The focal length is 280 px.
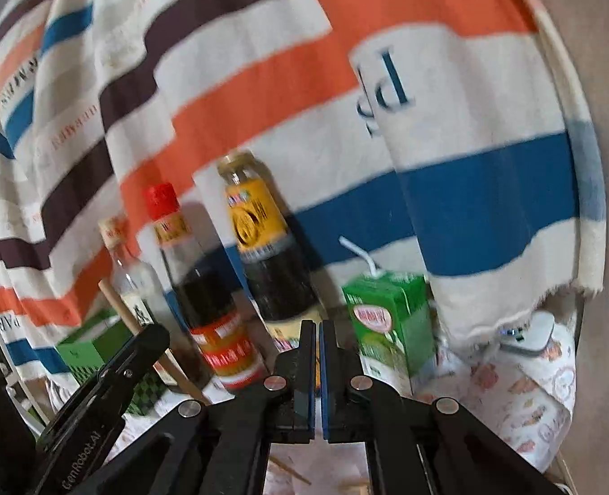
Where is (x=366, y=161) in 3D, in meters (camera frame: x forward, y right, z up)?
(0.228, 0.054, 0.075)

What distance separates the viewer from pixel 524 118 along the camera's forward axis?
0.12 metres

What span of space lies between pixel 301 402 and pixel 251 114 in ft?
0.74

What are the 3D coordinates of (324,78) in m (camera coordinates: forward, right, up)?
(0.208, 0.016, 0.148)

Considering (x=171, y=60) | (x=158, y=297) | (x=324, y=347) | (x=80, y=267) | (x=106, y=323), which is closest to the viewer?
(x=324, y=347)

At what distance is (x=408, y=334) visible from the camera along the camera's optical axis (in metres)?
0.20

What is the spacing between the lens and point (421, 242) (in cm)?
15.7

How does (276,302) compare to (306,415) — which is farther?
(276,302)

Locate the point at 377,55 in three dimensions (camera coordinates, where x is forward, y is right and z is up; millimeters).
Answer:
(118, 38, 104)

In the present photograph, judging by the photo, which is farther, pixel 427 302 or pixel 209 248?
pixel 209 248

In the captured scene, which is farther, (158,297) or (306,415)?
(158,297)

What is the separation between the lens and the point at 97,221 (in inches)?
13.22

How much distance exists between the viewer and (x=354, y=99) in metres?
0.21

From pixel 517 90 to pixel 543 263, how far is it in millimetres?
124

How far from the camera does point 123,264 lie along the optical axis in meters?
0.29

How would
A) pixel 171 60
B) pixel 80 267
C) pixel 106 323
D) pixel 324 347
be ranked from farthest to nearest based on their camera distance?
pixel 106 323 → pixel 80 267 → pixel 171 60 → pixel 324 347

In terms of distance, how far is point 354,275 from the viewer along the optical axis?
271mm

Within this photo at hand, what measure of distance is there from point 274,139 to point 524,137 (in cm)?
20.1

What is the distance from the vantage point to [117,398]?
90 millimetres

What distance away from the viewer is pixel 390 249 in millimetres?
250

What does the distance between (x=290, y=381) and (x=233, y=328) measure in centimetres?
22.1

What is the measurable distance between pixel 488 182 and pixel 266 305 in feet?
0.64

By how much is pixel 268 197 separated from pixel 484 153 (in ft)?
0.55
